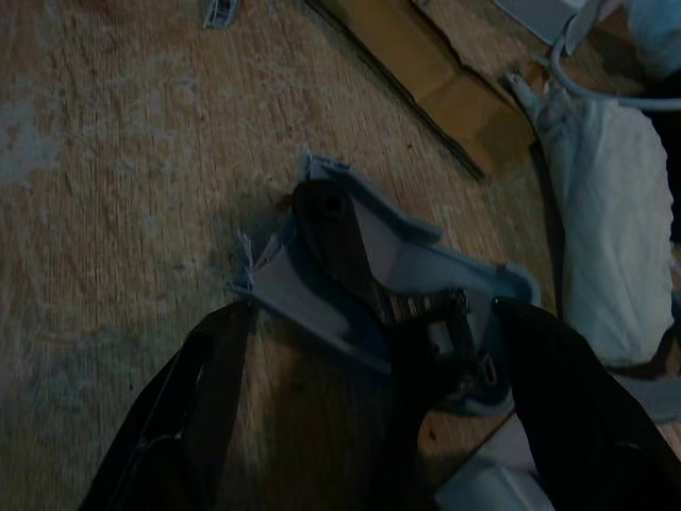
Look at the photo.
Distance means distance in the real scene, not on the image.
Input: Compute the norm of the vector from pixel 244,307 to pixel 353,492. Round it.
Output: about 6 centimetres
Input: Need depth of pixel 272,378 from the camera. Round it.
Output: about 12 centimetres
Input: Judge whether pixel 95,340 lies more than 20 centimetres away from the camera. True or false?
Output: false
Input: Checking: how far is pixel 244,307 from my camera right now? Round it.
Output: about 11 centimetres
Input: Using depth, how far is pixel 505,84 from pixel 394,285? Round it.
Output: about 10 centimetres
Input: I want to know how far pixel 394,285 is from the camera. Round it.
Output: about 13 centimetres
Input: Compare the depth of pixel 353,492 and pixel 505,84; which is closer to the camera?
Output: pixel 353,492
Input: Any idea how far pixel 272,378 is from pixel 467,416? Round it.
Output: about 6 centimetres
